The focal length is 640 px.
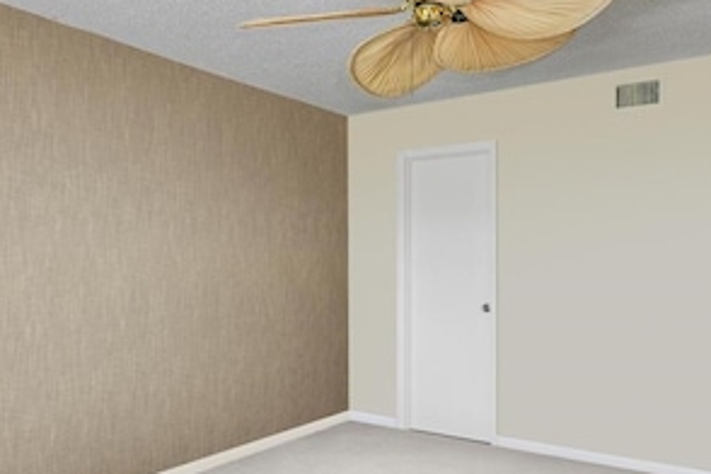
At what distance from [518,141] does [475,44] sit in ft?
6.80

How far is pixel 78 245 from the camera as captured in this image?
3.43 m

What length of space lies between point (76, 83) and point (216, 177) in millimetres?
997

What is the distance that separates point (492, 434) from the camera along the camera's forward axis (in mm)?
4359

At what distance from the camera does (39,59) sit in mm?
3322

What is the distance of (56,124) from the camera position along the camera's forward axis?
11.1 ft

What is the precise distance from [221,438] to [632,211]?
9.69 feet

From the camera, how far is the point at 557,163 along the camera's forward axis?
414 centimetres

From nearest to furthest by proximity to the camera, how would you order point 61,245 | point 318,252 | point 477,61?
1. point 477,61
2. point 61,245
3. point 318,252

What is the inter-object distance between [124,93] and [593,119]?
9.19 ft

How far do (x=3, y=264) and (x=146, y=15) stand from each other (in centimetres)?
138

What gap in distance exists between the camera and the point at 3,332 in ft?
10.2

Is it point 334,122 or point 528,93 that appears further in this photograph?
point 334,122

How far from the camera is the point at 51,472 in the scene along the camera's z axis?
10.7 ft

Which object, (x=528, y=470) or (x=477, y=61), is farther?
(x=528, y=470)

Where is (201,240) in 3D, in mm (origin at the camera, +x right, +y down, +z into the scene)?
(-943, 37, 4072)

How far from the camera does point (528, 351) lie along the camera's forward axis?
13.8 ft

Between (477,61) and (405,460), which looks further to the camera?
(405,460)

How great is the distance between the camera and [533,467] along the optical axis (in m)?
3.83

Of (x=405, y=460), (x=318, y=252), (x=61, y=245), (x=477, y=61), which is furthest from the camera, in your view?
(x=318, y=252)

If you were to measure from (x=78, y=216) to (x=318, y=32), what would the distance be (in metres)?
1.57

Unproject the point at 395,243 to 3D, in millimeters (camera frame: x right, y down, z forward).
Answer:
(328, 62, 4986)

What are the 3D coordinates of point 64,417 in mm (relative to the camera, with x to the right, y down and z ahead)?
(-1471, 930, 3322)
